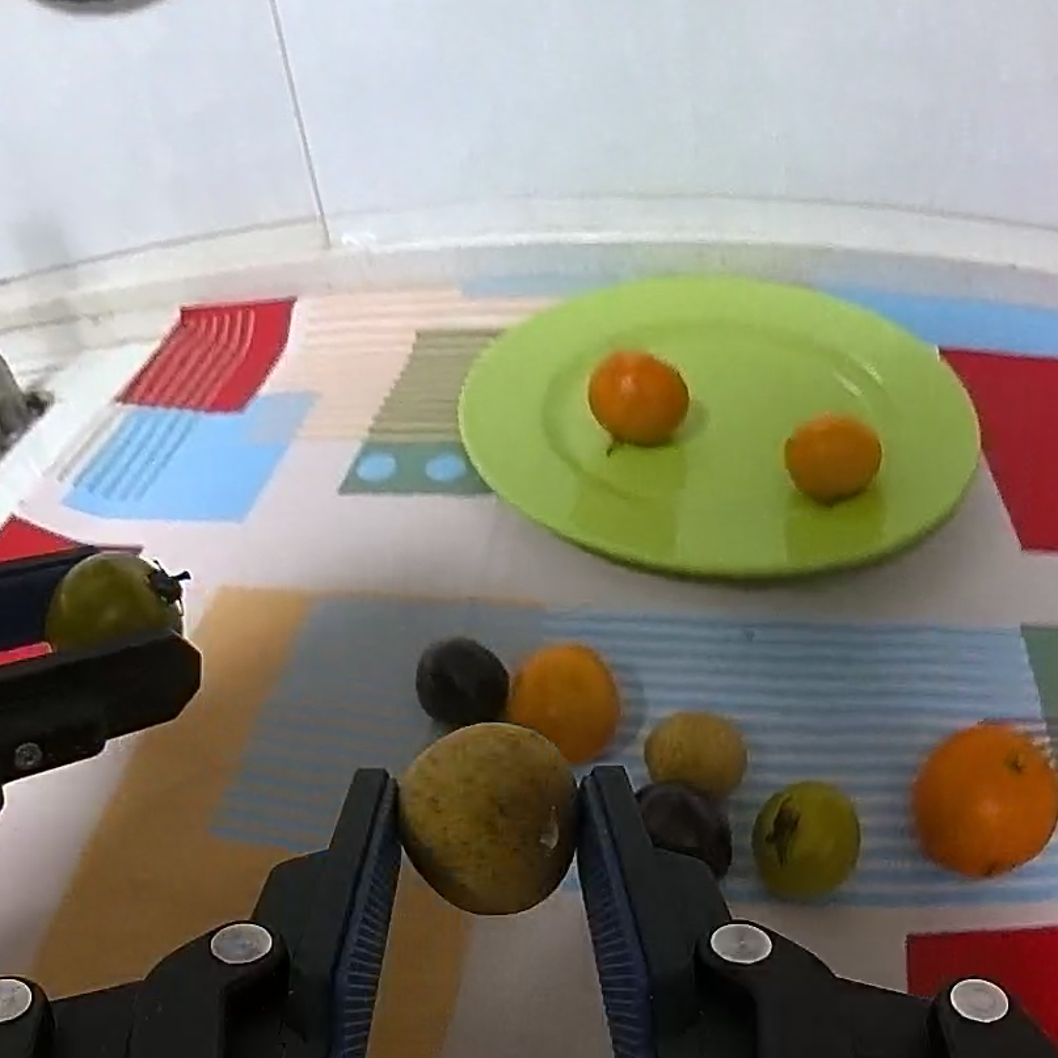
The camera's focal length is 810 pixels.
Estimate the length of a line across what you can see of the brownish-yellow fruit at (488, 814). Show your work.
True span ≈ 2.7 cm
Edge pixels: (488, 724), (488, 914)
Span in pixels = 914 - 724 = 190 px
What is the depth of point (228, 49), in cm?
36.1
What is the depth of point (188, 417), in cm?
39.7
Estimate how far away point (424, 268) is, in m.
0.428
